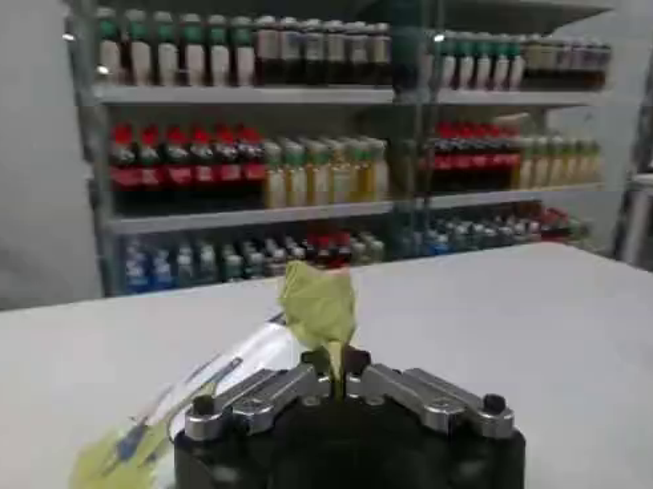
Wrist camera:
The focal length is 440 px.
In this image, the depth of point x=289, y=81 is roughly 133.9 cm.
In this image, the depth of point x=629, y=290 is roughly 63.0 cm.
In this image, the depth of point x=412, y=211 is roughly 144.0 cm.
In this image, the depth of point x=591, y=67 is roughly 172.2 cm.
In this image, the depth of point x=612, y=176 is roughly 235.3 cm.
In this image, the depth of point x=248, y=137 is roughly 132.6 cm.
